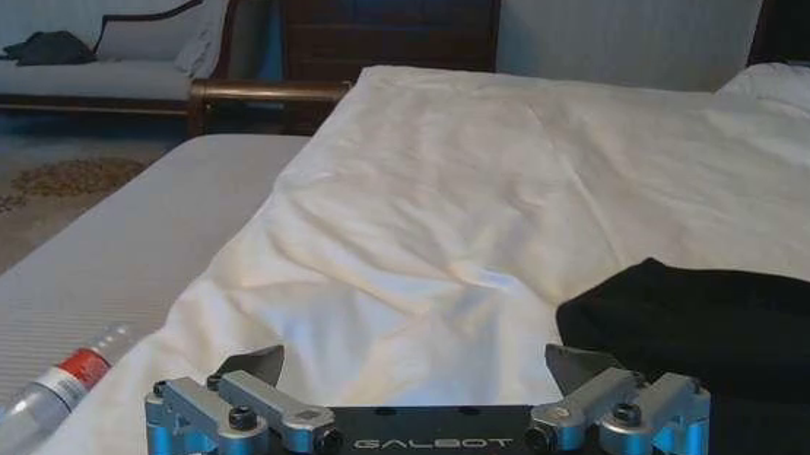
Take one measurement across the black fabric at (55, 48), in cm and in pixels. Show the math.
Actual span: about 47.4 cm
Edges: (5, 48), (89, 48)
Apparent span = 89 - 5 = 84 px
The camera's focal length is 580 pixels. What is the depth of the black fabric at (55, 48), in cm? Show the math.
Depth = focal length * actual span / apparent span = 580 * 47.4 / 84 = 327.3 cm
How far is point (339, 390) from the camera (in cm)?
41.9
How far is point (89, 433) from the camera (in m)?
0.325
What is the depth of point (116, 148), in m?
3.005
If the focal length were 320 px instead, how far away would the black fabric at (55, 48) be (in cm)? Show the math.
Depth = focal length * actual span / apparent span = 320 * 47.4 / 84 = 180.6 cm
